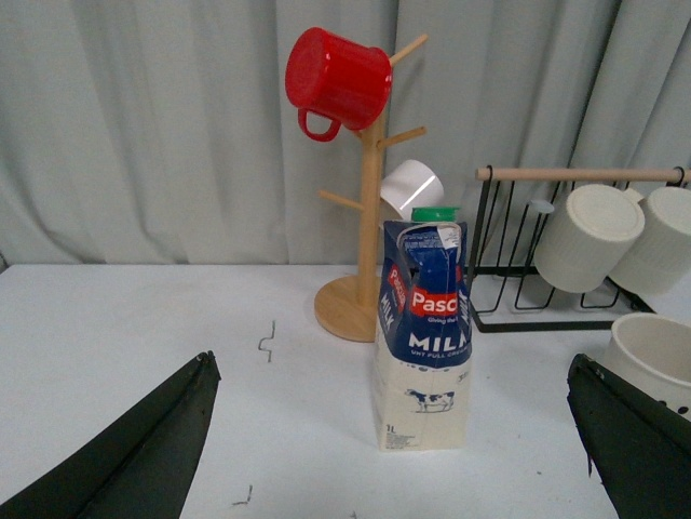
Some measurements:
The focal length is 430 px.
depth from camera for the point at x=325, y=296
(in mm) 543 millimeters
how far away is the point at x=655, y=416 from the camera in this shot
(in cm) 7.7 centimeters
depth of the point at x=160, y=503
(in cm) 7.7 centimeters
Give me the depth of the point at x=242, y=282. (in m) 0.595 meters
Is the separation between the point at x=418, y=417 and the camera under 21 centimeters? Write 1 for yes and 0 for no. 0
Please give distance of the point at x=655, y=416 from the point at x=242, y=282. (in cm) 55.5 centimeters
